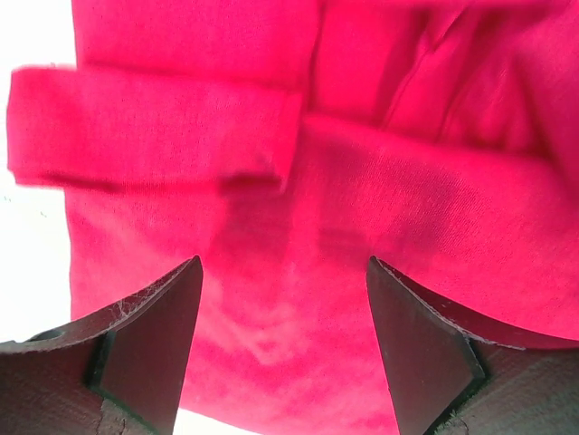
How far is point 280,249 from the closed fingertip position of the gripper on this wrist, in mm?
12

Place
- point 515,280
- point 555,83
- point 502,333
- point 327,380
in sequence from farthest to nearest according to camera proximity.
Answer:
point 327,380 → point 515,280 → point 555,83 → point 502,333

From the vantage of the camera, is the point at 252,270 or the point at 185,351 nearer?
the point at 185,351

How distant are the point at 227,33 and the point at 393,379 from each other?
0.443ft

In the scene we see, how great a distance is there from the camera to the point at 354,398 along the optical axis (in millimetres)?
170

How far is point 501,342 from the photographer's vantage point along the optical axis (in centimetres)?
6.5

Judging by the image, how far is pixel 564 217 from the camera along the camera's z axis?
13.1cm

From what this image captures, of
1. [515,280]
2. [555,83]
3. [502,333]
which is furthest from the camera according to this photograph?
[515,280]

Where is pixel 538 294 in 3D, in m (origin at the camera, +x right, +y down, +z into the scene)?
(0.102, 0.031, 0.143)

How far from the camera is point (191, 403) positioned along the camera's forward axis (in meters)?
0.197

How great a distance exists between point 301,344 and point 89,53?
6.21 inches

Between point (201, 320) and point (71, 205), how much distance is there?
8.0cm

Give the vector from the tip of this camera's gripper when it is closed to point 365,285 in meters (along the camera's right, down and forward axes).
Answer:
(0.037, 0.009, 0.009)

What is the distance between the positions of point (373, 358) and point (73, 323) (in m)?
0.127

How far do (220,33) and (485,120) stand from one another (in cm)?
10.3

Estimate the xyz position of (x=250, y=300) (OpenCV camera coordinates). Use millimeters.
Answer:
(-18, 38, 166)

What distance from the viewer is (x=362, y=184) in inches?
5.59

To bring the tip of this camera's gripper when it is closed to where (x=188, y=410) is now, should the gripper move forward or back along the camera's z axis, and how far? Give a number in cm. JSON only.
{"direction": "forward", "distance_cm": 5.3}

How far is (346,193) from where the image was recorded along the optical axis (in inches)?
5.70

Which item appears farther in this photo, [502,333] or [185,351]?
[185,351]

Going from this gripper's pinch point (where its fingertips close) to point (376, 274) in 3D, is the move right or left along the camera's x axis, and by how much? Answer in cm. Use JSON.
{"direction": "right", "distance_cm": 3.5}

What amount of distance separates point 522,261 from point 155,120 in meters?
0.151

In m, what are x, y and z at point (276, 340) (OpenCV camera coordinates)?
(-0.005, 0.059, 0.170)

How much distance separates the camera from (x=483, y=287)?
147mm

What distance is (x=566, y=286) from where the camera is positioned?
14.0cm

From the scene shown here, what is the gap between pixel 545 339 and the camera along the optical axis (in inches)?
2.69
